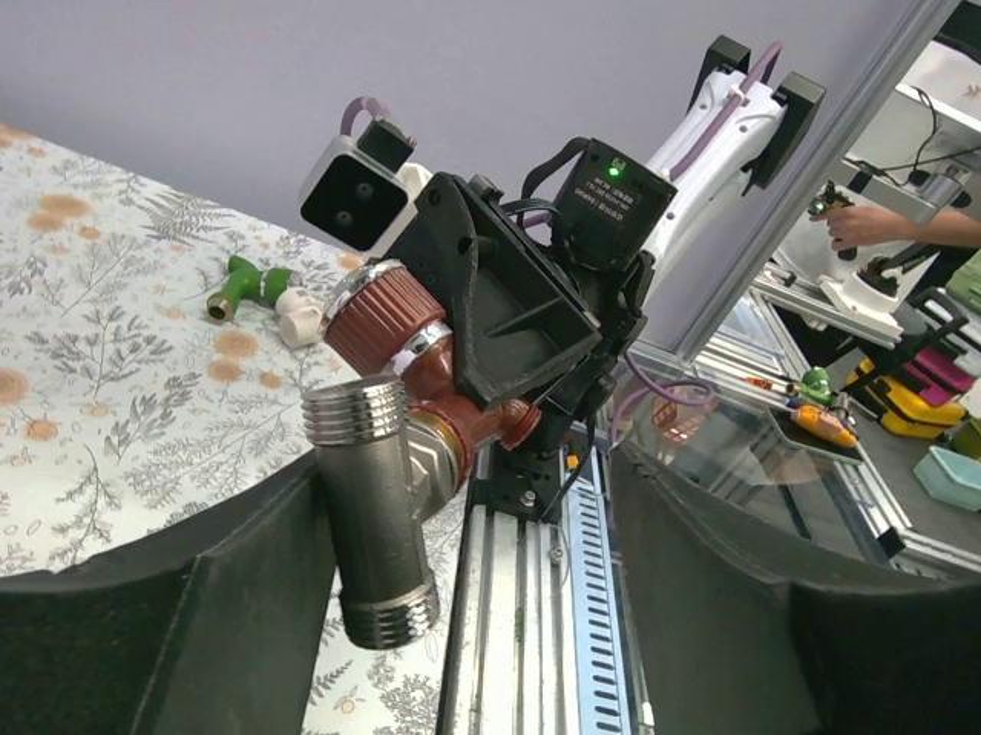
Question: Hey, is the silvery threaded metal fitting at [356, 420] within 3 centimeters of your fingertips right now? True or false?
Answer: false

